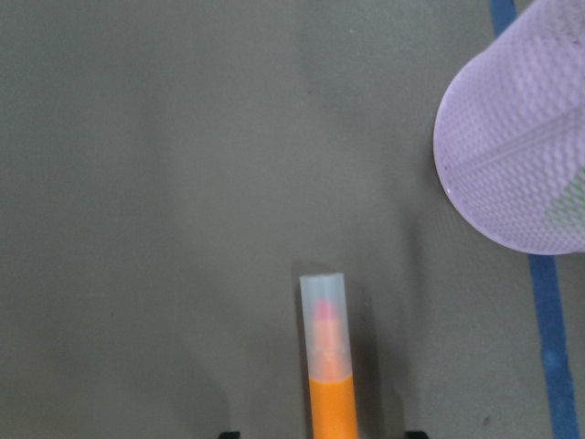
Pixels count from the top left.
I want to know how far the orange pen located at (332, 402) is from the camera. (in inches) Looks like 5.8 inches.
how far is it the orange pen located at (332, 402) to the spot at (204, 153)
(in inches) Just about 4.0 inches.
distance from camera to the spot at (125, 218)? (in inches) It's roughly 6.4 inches from the lens.
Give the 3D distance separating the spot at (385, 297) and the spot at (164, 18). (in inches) That's roughly 5.4 inches.
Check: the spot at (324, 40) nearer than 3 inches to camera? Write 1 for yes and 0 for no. 0
